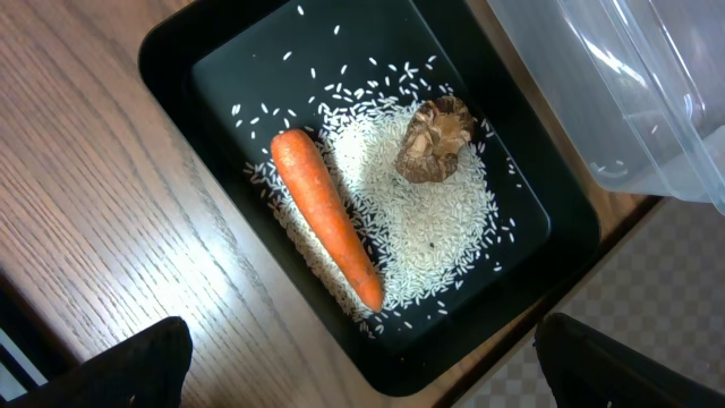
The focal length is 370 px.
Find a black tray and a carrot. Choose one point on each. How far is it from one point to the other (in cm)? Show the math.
Black tray: pixel (210, 58), depth ≈ 24.5 cm
Carrot: pixel (296, 154), depth ≈ 22.6 cm
Gap across the image ≈ 9.2 cm
Depth gap = 24.5 - 22.6 = 1.9 cm
Distance = sqrt(gap across the image^2 + depth gap^2) = sqrt(9.2^2 + 1.9^2) = 9.4 cm
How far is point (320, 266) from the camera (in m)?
0.260
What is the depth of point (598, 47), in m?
0.201
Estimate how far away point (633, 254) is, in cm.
29.2
